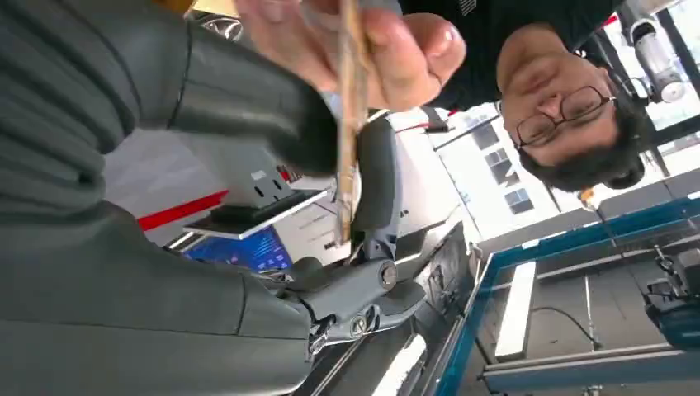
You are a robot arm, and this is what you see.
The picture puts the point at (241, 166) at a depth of 1.35 metres.
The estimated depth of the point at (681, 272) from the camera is 1.60 metres.
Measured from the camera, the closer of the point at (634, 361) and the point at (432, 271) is the point at (634, 361).
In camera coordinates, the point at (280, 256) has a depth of 7.08 metres.
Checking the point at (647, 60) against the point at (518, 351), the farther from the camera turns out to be the point at (518, 351).
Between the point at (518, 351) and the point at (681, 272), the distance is 1.14 metres.
